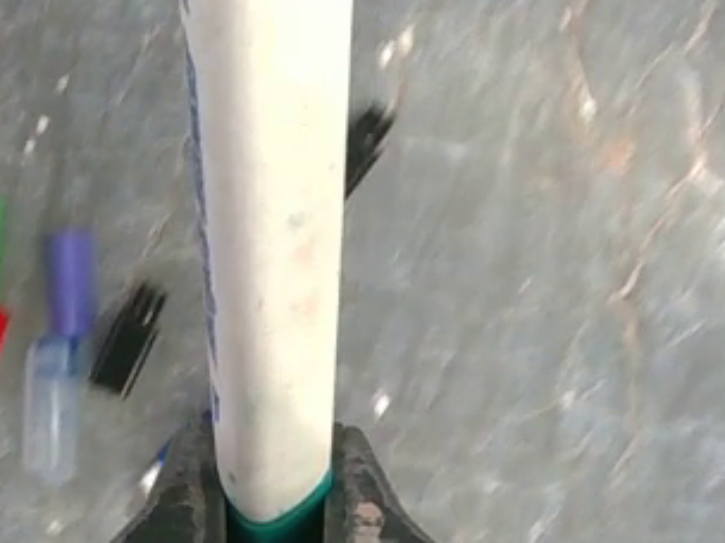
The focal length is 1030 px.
pixel x=485, y=291 z distance from camera (centimeters): 32.2
pixel x=637, y=215 observed depth (centimeters): 32.7
viewer distance to pixel x=552, y=227 (centimeters): 32.4
depth to pixel x=15, y=341 (centimeters): 30.2
camera range to pixel x=77, y=417 (centimeters): 30.5
Distance (pixel x=552, y=227, pixel x=637, y=215) (centimeters): 2.8
range to pixel x=616, y=263 (centimeters): 32.7
